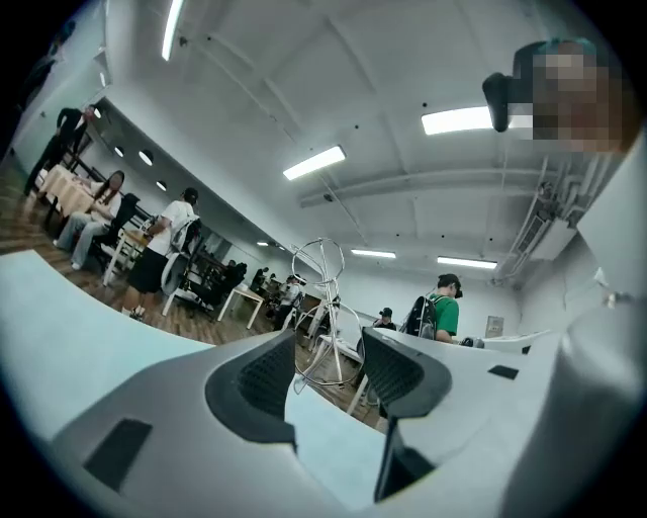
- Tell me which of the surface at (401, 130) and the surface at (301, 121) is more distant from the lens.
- The surface at (301, 121).
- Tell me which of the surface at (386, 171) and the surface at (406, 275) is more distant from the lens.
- The surface at (406, 275).
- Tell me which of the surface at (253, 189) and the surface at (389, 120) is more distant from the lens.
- The surface at (253, 189).
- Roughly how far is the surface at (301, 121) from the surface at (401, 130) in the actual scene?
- 1.68 m.
